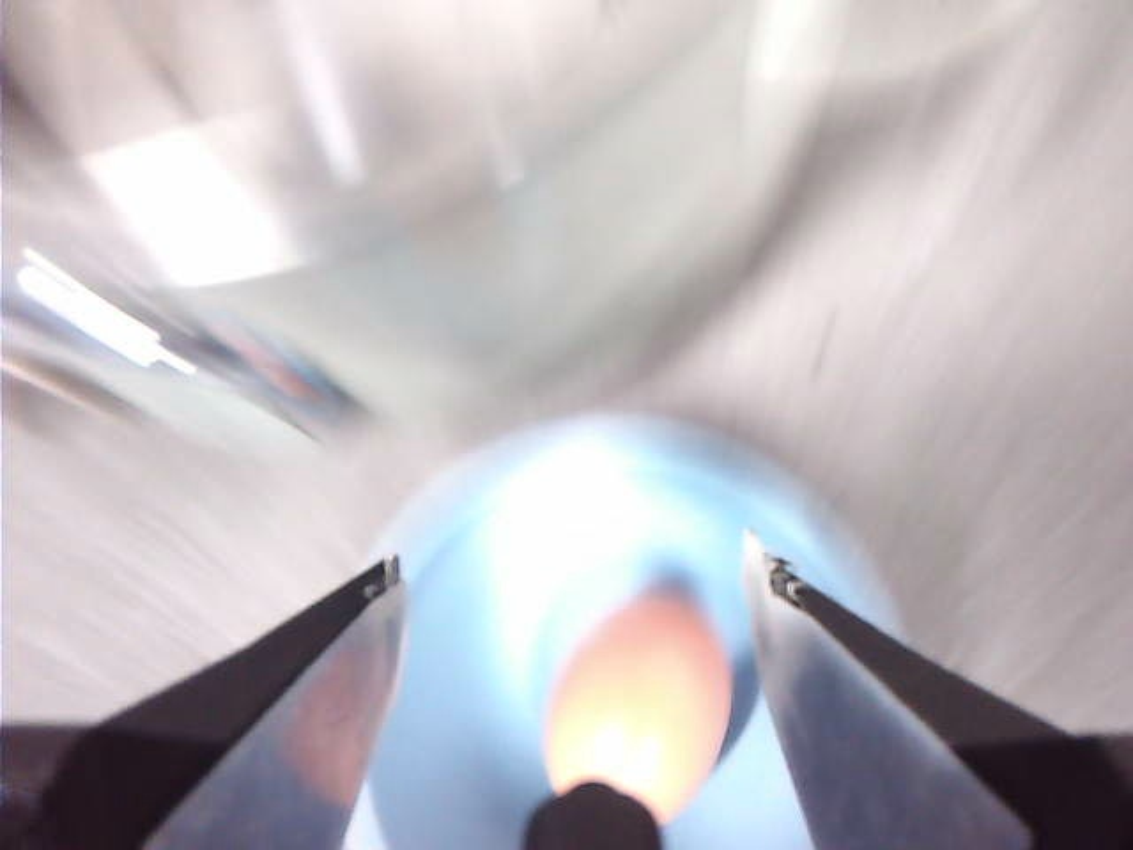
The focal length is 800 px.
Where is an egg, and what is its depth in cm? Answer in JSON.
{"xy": [638, 700], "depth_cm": 17.7}
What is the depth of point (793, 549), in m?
0.177
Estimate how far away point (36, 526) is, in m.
0.239
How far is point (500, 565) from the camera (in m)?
0.191
